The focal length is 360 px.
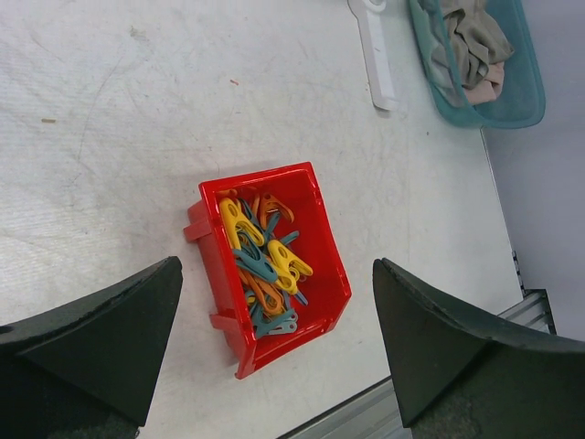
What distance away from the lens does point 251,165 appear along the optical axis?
0.414 m

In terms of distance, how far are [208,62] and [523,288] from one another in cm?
72.2

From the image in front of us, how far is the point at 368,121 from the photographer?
1.746 ft

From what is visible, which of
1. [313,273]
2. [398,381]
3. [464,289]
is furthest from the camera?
[464,289]

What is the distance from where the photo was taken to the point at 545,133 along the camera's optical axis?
67.7cm

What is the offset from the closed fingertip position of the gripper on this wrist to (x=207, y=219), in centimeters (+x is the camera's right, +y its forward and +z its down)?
(-6.6, 15.5, -2.0)

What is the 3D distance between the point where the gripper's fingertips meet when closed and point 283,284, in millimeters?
217

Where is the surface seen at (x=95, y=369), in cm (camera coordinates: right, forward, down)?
(-4.6, 8.4, 3.4)

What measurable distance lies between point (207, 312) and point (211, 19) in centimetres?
33.3

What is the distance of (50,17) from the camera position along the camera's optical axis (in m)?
0.327

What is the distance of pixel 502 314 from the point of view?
2.095ft

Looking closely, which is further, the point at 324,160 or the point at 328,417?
the point at 324,160

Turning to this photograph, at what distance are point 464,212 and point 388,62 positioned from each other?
287 mm

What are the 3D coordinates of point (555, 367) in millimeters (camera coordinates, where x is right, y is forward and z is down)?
(35, 48, 19)

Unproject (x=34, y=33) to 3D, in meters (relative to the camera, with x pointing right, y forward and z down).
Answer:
(-0.229, 0.318, -0.170)

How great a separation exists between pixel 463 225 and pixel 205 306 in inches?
18.53

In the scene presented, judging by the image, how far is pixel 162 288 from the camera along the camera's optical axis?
12.6 cm

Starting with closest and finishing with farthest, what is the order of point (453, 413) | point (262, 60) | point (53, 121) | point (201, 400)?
point (453, 413), point (53, 121), point (201, 400), point (262, 60)

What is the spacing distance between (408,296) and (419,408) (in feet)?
0.099

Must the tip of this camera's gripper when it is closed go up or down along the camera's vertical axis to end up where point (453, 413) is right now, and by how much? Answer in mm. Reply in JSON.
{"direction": "down", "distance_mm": 24}

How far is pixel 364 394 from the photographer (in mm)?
446

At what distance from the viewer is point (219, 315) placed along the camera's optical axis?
13.17 inches

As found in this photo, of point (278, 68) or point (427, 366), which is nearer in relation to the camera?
point (427, 366)

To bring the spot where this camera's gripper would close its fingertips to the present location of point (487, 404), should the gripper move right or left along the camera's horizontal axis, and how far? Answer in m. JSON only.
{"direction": "right", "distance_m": 0.041}

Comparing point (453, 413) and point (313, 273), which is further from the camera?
point (313, 273)

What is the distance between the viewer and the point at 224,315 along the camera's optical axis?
32.8 centimetres

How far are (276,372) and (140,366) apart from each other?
0.304 meters
